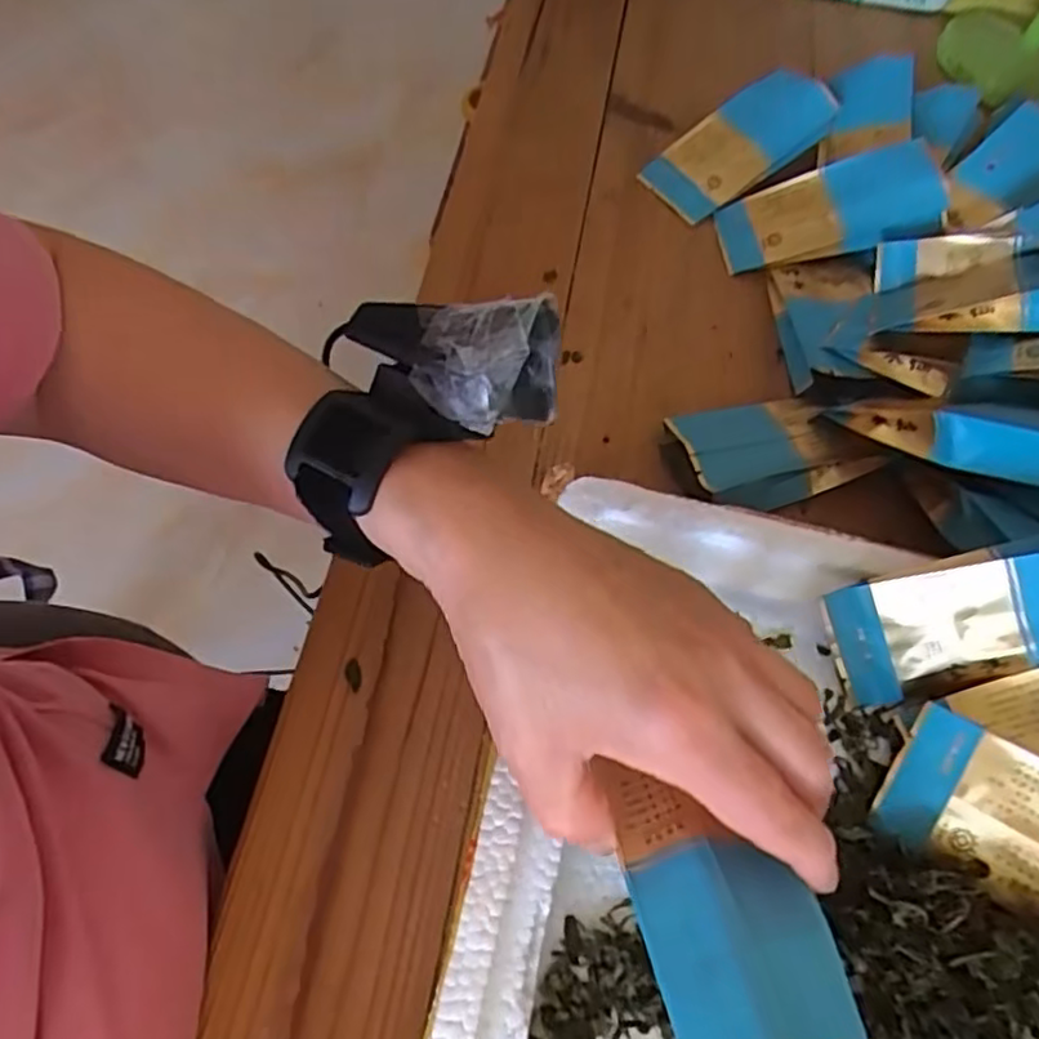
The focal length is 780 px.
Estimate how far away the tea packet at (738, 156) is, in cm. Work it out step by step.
Edge pixels: (661, 200), (825, 83)
True span ~ 13.3 cm
Apparent span = sqrt((825 - 661)**2 + (200 - 83)**2) = 201 px
Depth = focal length * true span / apparent span = 780 * 13.3 / 201 = 51.6 cm
